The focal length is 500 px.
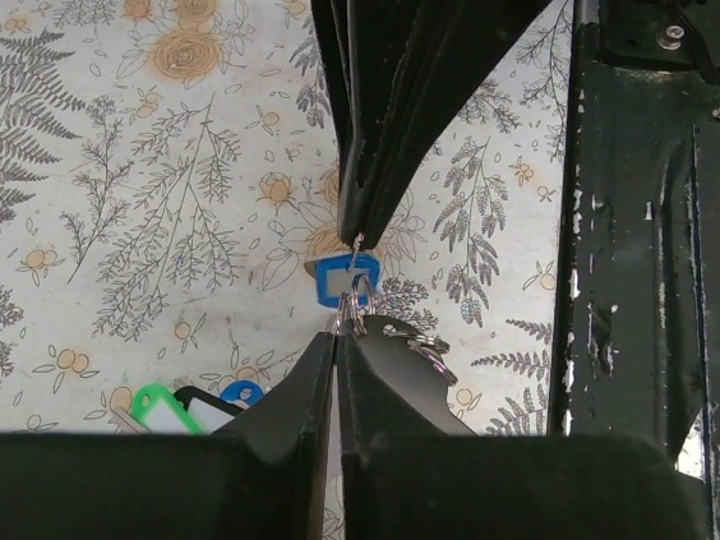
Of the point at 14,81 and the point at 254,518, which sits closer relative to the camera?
the point at 254,518

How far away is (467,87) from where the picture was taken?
0.367 ft

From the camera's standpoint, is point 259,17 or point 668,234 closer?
point 668,234

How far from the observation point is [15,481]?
0.031 meters

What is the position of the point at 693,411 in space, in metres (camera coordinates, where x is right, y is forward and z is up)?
(0.149, 0.223, -0.063)

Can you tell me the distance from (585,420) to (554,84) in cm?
19.1

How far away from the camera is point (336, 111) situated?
0.154 m

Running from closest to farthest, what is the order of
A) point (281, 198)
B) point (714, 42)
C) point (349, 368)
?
point (349, 368), point (281, 198), point (714, 42)

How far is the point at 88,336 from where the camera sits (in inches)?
9.45

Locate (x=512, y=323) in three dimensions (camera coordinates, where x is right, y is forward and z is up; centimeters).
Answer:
(7.4, 24.2, -2.6)

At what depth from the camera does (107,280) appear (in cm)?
25.1

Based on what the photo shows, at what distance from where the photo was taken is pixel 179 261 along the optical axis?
255mm

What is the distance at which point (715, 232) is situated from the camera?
255 mm

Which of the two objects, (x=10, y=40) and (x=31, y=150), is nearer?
(x=31, y=150)

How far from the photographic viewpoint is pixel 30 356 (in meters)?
0.236

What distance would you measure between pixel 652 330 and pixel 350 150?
18.6 cm

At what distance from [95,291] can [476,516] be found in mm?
261

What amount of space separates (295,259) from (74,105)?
0.172m

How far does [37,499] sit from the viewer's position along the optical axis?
0.030 metres

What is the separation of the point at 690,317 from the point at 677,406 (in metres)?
0.044

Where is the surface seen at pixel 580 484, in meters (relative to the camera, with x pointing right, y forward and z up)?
(0.014, 0.032, -0.014)

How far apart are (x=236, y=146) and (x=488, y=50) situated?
7.99 inches

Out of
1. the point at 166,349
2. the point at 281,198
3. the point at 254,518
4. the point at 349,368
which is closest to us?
the point at 254,518
